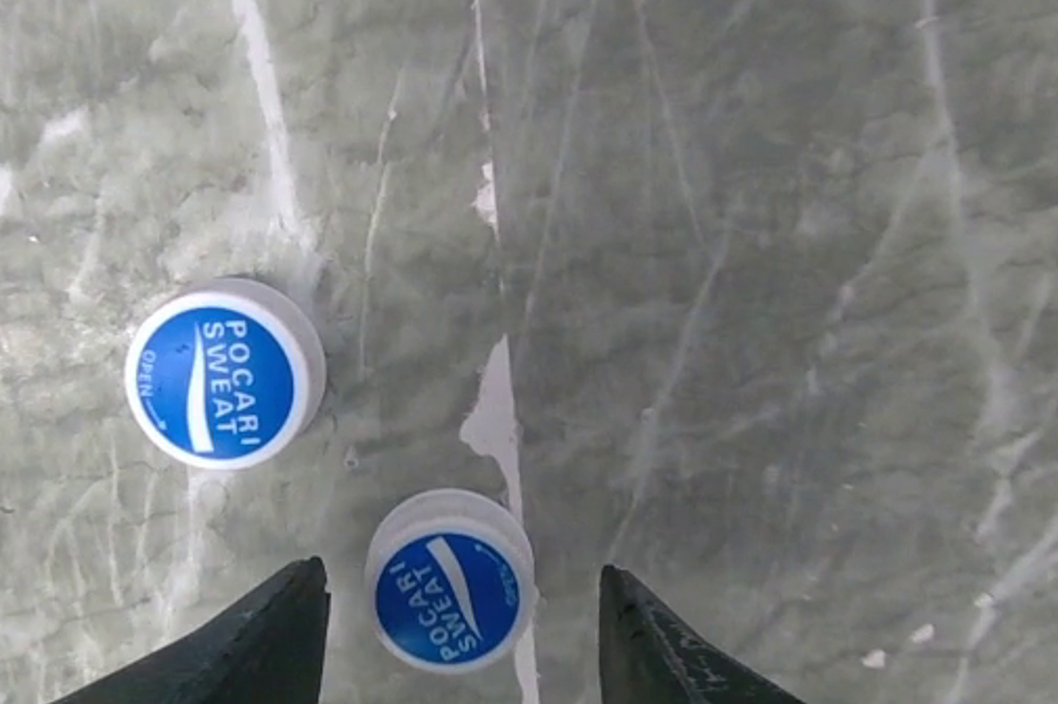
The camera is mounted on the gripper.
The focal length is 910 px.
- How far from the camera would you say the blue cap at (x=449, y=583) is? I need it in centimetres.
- 15.4 cm
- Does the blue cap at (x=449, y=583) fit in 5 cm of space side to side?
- yes
